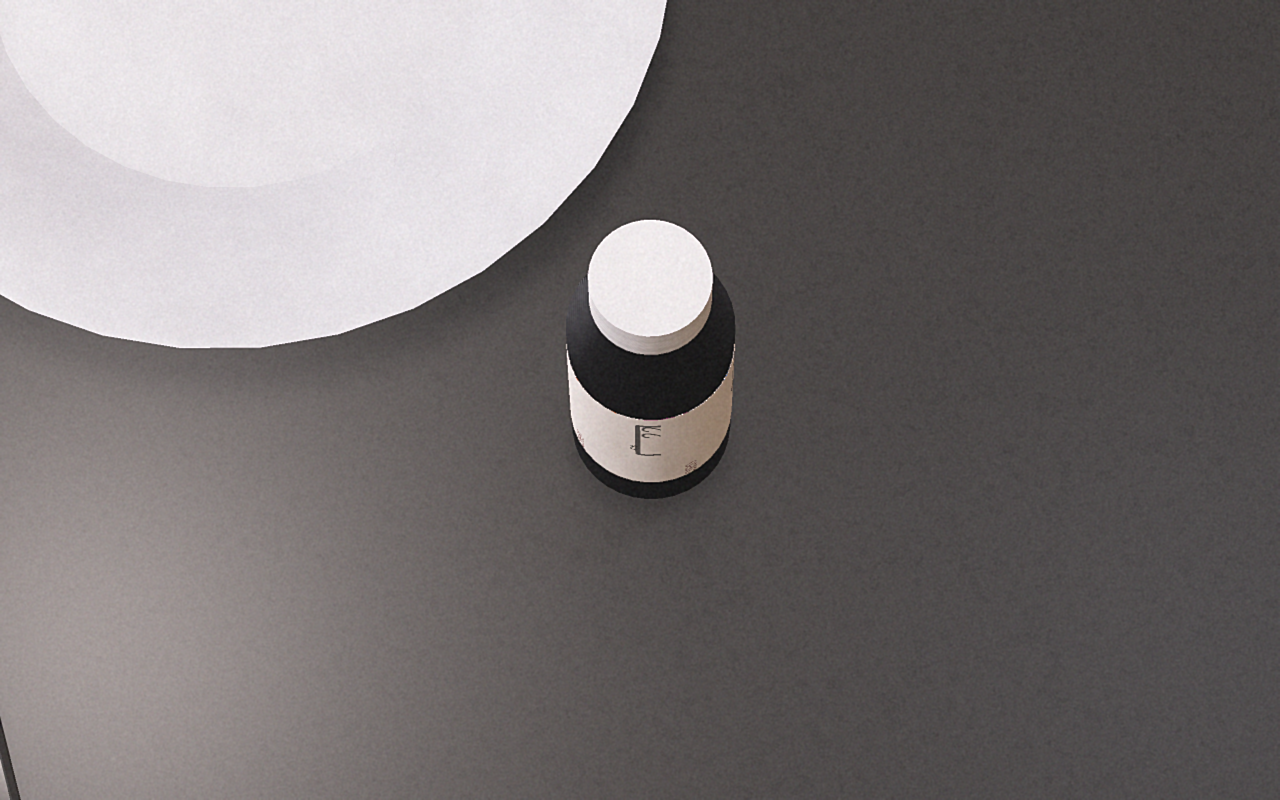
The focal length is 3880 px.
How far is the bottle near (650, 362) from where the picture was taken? Roughly 94.6 centimeters from the viewpoint.
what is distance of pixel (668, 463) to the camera 100.3 centimeters.
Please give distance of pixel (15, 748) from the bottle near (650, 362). Looks like 20.3 centimeters.
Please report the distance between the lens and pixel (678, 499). Roughly 103.0 centimeters.
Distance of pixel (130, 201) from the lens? Somewhere near 105.1 centimeters.
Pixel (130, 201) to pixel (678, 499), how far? It's about 17.0 centimeters.
